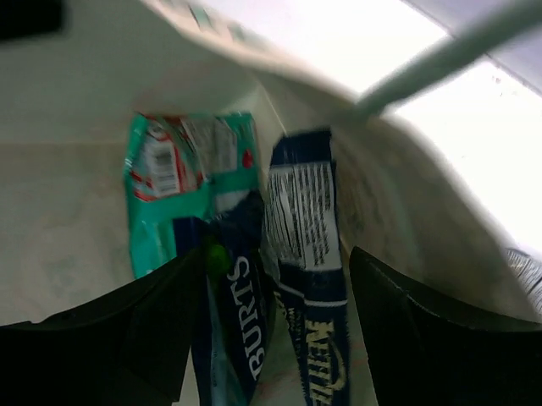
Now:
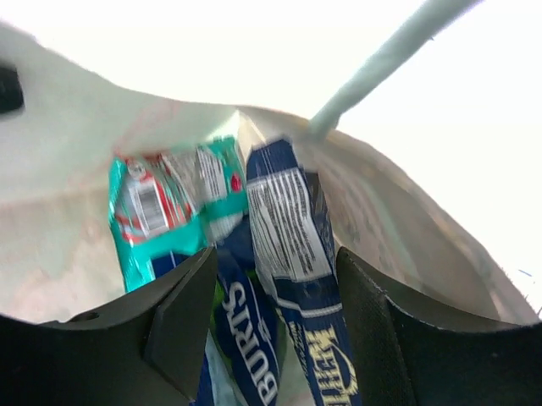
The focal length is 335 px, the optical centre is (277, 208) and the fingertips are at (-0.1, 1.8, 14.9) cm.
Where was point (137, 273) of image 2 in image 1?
[143, 232]
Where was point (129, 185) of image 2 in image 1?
[147, 144]
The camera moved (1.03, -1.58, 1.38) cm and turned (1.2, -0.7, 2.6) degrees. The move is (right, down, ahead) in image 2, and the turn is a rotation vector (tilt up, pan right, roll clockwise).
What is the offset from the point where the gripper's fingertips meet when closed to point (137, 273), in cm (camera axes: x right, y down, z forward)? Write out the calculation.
Match in image 1: (143, 232)
Lens distortion: small
Corrected for the turn = (143, 232) rotated by (-1.2, 0.7, -2.6) degrees = (149, 245)
Disparity in y = 245 - 273 = -28 px
Pixels from centre = 245 - 208 = 37 px
Depth = (focal length × move down - pixels from centre × move ahead) / disparity = (335 × (-1.58) - 37 × 1.38) / (-28) = (-529.3 - 51.06) / (-28) = -580.36 / (-28) = 20.7 cm
Right of the camera ≈ -8.8 cm
Down from the camera ≈ 4.1 cm
Offset = (right, down, depth) - fingertips = (-8.8, 4.1, 20.7) - (-0.1, 1.8, 14.9) = (-8.7, 2.3, 5.8) cm
Between the fingers? no
